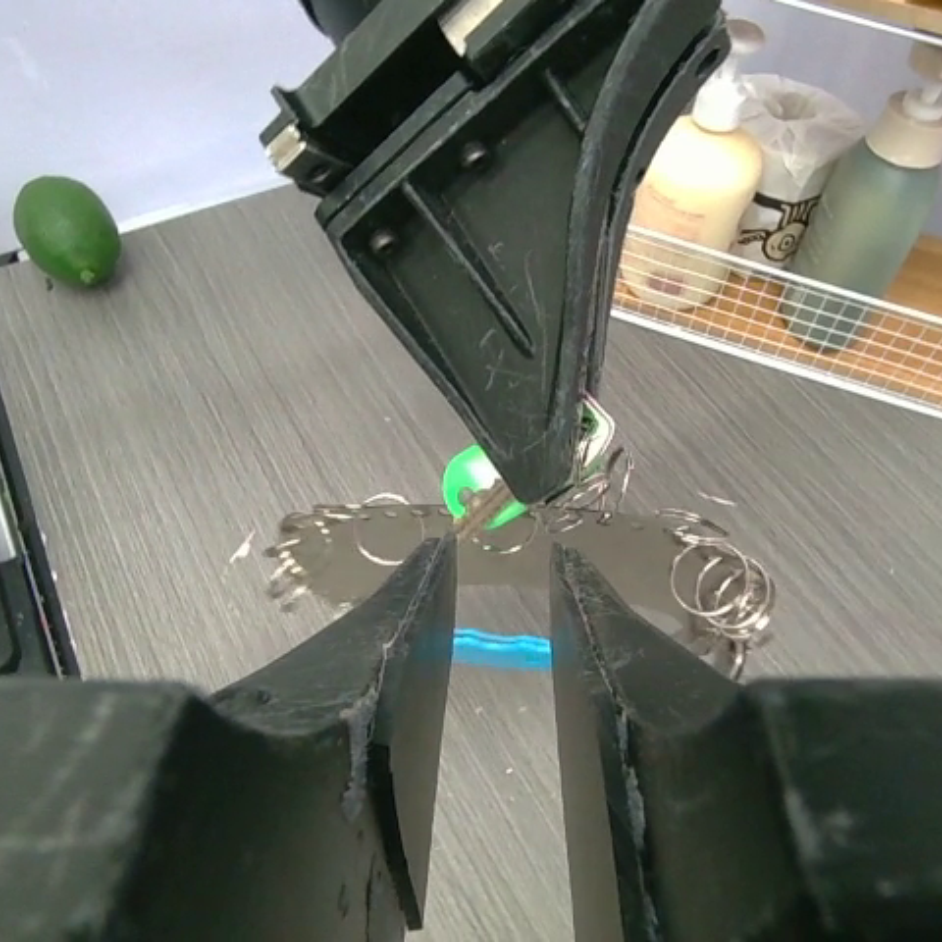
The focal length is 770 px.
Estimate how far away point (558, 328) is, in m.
0.178
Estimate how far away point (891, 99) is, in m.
0.447
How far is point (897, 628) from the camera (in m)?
0.444
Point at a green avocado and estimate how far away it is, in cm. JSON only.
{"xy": [63, 224], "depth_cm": 52.3}
